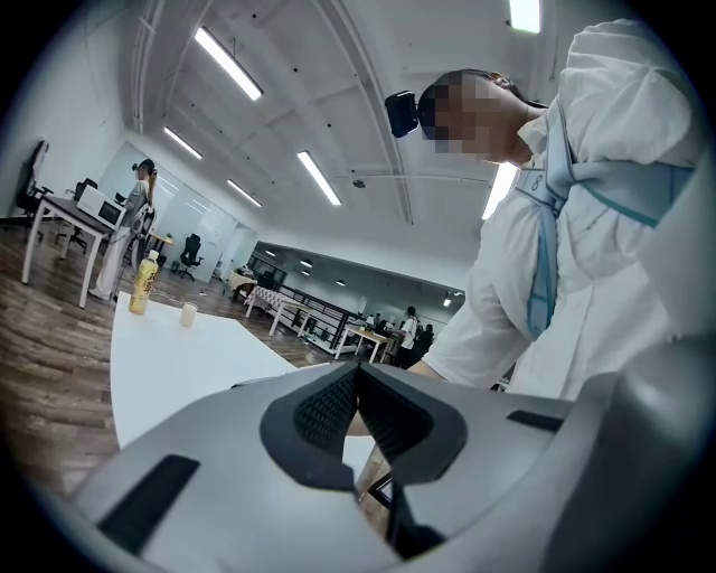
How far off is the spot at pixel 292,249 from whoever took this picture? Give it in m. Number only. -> 4.7
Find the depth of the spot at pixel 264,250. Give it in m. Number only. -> 5.7
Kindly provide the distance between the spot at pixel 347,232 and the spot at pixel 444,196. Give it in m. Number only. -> 2.4
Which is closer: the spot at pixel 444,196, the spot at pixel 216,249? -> spot at pixel 444,196
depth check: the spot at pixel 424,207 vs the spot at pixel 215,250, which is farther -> spot at pixel 215,250
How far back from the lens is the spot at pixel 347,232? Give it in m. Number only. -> 4.1
